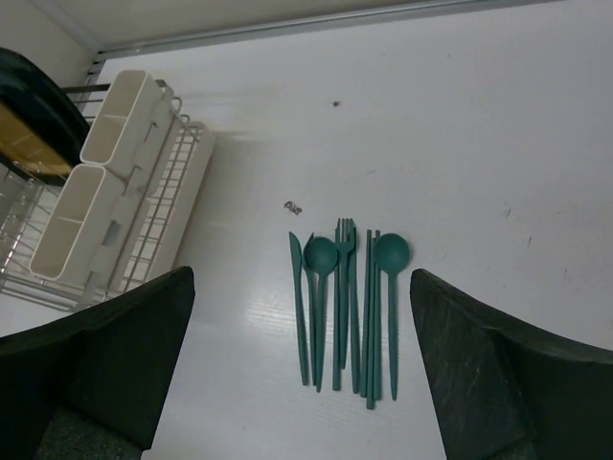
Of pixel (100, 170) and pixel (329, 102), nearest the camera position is pixel (100, 170).
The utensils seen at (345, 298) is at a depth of 0.440 m.
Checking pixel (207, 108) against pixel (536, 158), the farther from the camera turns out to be pixel (207, 108).
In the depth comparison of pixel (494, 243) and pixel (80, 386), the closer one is pixel (80, 386).
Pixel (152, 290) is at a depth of 0.113 m.
